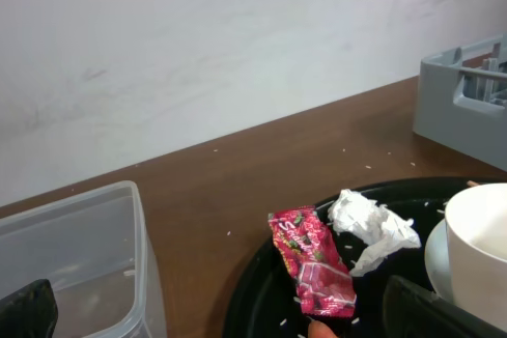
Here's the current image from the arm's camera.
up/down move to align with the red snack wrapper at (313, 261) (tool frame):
down 13.4 cm
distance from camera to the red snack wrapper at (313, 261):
30.9 cm
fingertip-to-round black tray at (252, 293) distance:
21.2 cm
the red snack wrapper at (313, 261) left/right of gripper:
right
